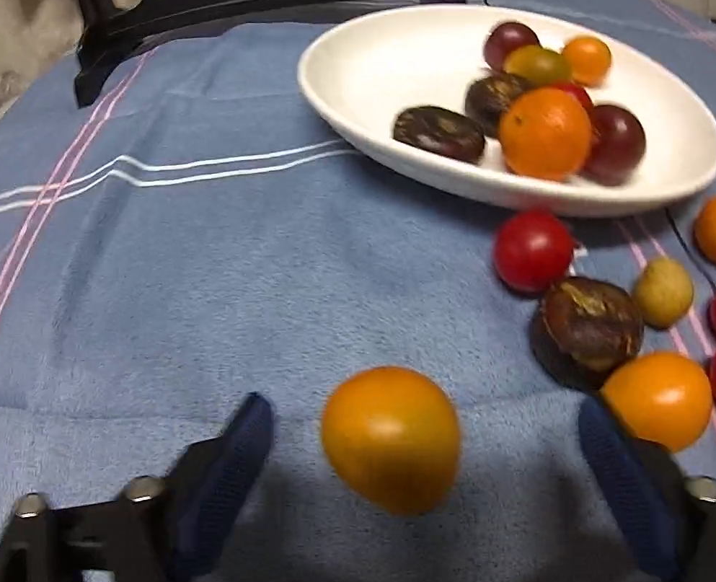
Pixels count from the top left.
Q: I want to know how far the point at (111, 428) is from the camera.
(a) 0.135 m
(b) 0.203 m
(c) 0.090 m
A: a
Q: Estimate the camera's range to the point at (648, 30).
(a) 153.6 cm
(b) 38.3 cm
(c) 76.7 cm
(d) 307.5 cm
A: b
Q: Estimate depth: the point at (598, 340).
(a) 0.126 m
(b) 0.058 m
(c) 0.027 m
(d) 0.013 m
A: a
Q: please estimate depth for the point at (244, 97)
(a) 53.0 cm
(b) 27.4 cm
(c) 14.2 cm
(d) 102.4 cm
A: b
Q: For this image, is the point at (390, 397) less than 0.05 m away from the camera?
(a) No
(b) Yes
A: a
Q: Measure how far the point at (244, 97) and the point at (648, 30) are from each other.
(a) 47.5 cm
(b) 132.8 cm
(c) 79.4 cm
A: a
